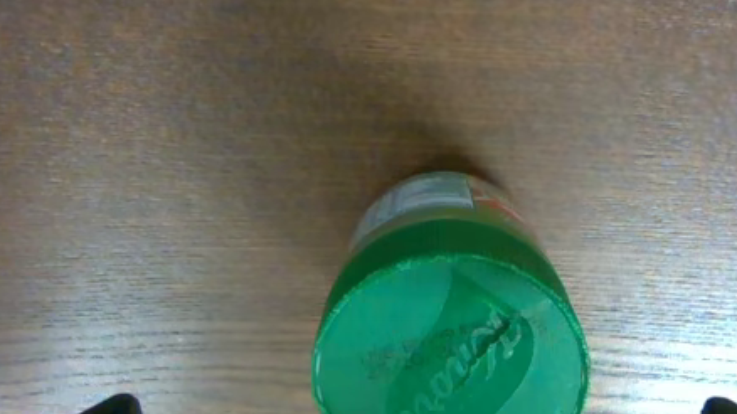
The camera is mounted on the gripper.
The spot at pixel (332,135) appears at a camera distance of 19.5 cm.
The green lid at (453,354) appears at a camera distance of 12.1 cm.
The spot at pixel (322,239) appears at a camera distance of 20.6 cm.
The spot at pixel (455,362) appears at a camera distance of 12.2 cm.
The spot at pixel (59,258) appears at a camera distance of 22.0 cm.
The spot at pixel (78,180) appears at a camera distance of 21.0 cm.
